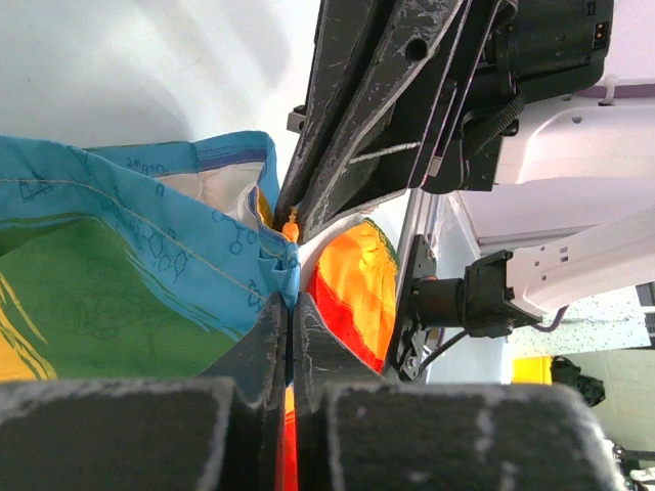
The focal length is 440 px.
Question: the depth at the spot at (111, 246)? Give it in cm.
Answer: 23.1 centimetres

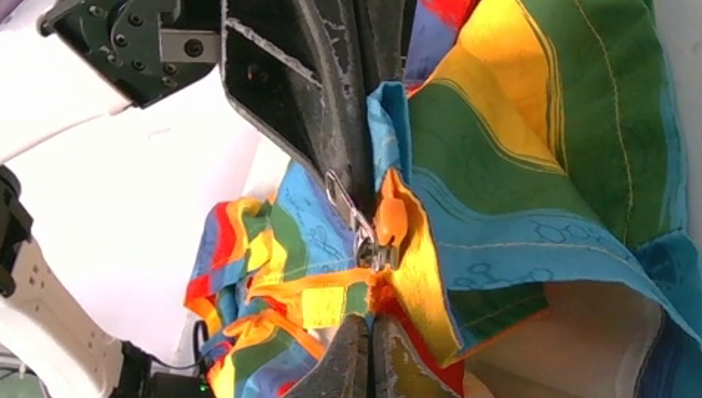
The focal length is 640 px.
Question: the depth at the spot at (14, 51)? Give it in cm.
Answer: 29.7 centimetres

